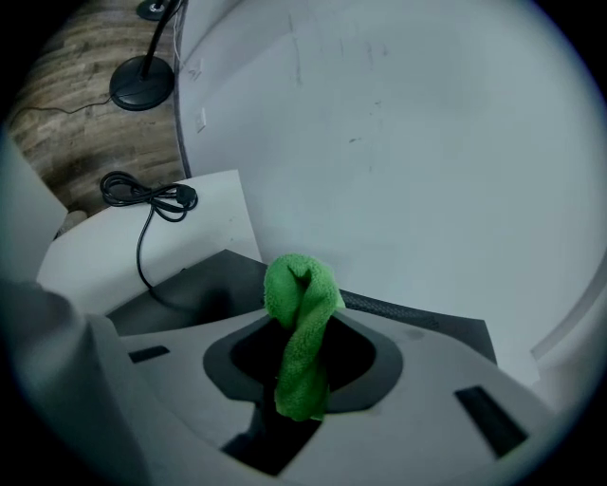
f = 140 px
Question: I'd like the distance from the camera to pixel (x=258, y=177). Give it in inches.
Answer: Roughly 17.6in

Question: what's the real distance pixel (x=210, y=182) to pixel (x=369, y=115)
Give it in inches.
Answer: Roughly 14.7in

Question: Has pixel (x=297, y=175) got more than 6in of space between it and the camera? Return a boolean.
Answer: True

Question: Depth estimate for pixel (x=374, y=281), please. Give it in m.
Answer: Roughly 0.399m

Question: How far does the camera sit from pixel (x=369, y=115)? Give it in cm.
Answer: Roughly 22.8cm

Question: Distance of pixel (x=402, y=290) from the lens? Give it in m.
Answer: Roughly 0.364m

